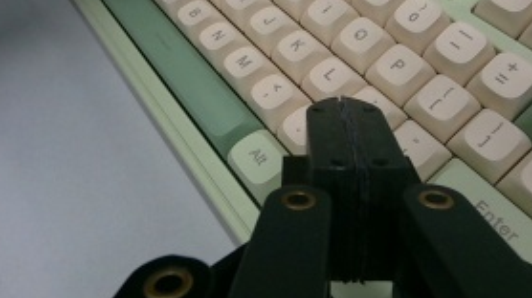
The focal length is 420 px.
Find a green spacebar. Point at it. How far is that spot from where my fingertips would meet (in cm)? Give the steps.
Where the fingertips would meet: pixel (336, 129), depth ≈ 11.2 cm
Green spacebar: pixel (226, 121), depth ≈ 14.6 cm
Ahead = object depth − fingertip depth = 14.6 − 11.2 = 3.4 cm
Right of the fingertips ≈ -3.6 cm
Down from the fingertips ≈ -0.1 cm
Distance = √(ahead² + right² + down²) = √(3.4² + (-3.6)² + (-0.1)²) = 5.0 cm
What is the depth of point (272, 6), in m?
0.172
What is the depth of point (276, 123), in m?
0.142
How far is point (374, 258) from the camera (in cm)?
7.4
